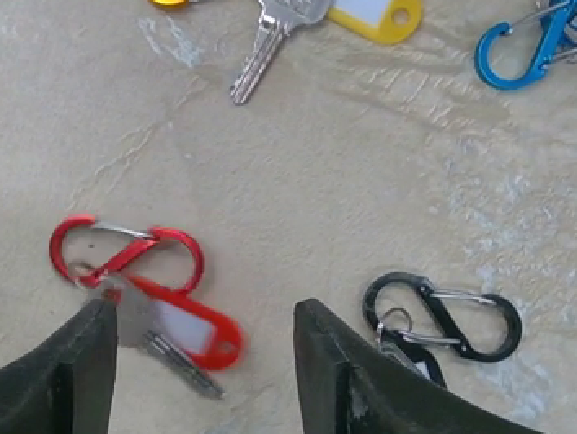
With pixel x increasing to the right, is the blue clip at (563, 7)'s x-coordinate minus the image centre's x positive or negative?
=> positive
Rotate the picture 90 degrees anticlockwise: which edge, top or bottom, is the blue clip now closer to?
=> top
